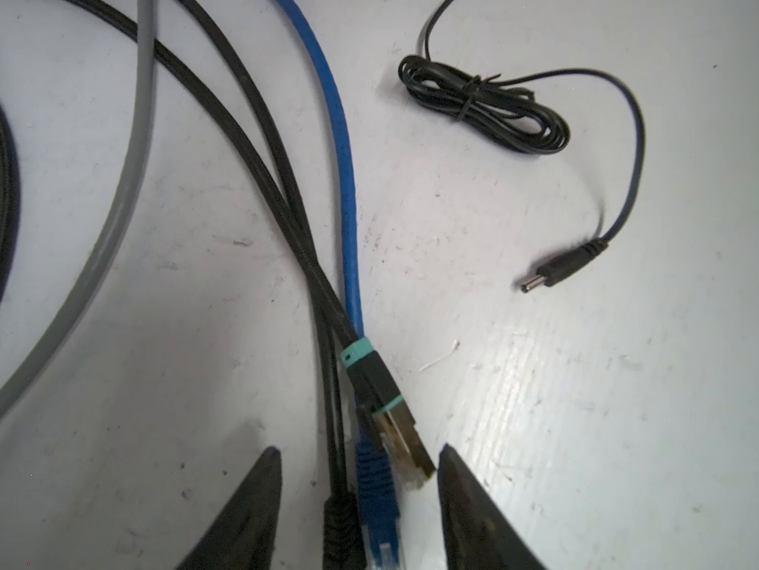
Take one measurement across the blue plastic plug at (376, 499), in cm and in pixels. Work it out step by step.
Physical size ≈ 1.3 cm
Edge pixels: (358, 501), (397, 498)
Size in pixels = sqrt((397 - 358)^2 + (501 - 498)^2) = 39 px
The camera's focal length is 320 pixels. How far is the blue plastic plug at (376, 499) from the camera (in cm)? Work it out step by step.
Depth = focal length * physical size / size in pixels = 320 * 1.3 / 39 = 10.7 cm
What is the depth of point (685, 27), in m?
0.140
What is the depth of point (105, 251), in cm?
13.5
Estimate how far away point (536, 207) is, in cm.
13.0
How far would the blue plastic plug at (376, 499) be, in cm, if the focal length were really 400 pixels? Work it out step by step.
Depth = focal length * physical size / size in pixels = 400 * 1.3 / 39 = 13.3 cm
